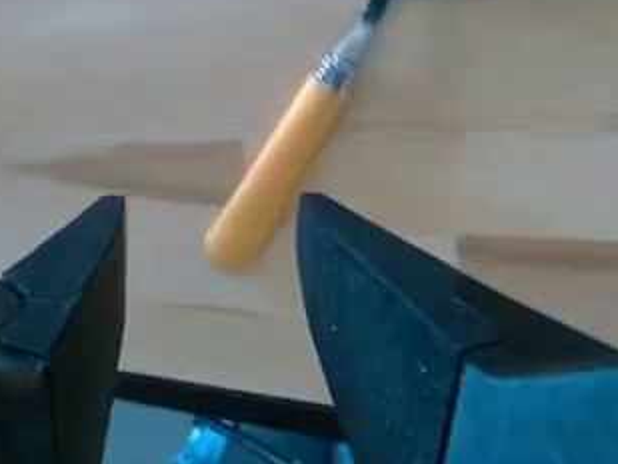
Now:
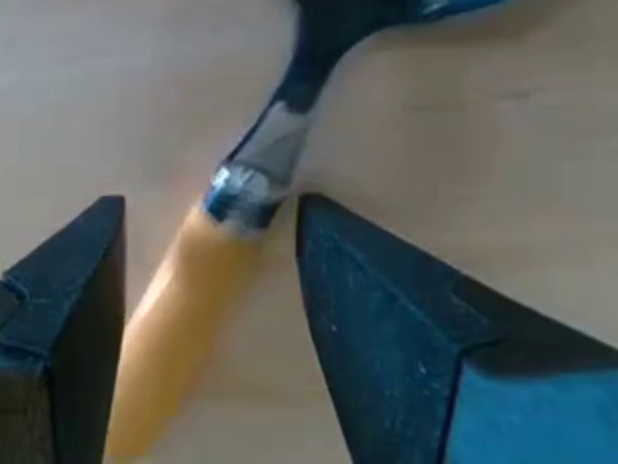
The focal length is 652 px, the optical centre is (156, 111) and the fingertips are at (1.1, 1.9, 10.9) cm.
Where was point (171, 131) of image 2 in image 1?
[297, 36]
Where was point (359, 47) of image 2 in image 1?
out of view
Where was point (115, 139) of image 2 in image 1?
[265, 40]
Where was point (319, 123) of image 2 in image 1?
[379, 35]
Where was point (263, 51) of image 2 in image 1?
out of view
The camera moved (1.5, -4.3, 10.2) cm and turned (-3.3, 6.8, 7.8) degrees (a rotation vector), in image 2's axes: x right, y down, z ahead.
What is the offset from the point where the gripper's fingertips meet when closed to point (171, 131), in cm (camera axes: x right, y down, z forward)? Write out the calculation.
Match in image 1: (297, 36)
Lens distortion: small
Without the rotation = (297, 36) rotated by (3.3, -6.8, -7.8) degrees = (205, -14)
Shift in y = -14 - 131 = -145 px
Pixels from centre = -14 - 111 = -125 px
Depth = (focal length * move down - pixels from centre * move ahead) / shift = (652 * (-4.3) - (-125) * 10.2) / (-145) = (-2803.6 - (-1275)) / (-145) = -1528.6 / (-145) = 10.5 cm
Right of the camera = (x - centre x) * depth / focal length = (171 - 156) * 10.5 / 652 = 0.2 cm
Down from the camera = (y - centre y) * depth / focal length = (131 - 111) * 10.5 / 652 = 0.3 cm
Offset = (right, down, depth) - fingertips = (0.2, 0.3, 10.5) - (1.1, 1.9, 10.9) = (-0.9, -1.6, -0.4) cm
If I closed now, would that point be between the fingertips? maybe
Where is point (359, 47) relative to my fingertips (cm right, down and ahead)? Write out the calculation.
Match in image 1: out of view, so can't triangulate
Depth ≈ 9.2 cm
Right of the camera = (x - centre x) * depth / focal length = (359 - 156) * 9.2 / 652 = 2.9 cm
Down from the camera = (y - centre y) * depth / focal length = (47 - 111) * 9.2 / 652 = -0.9 cm
Offset = (right, down, depth) - fingertips = (2.9, -0.9, 9.2) - (1.1, 1.9, 10.9) = (1.8, -2.8, -1.7) cm
If I closed now, would that point be between the fingertips? no
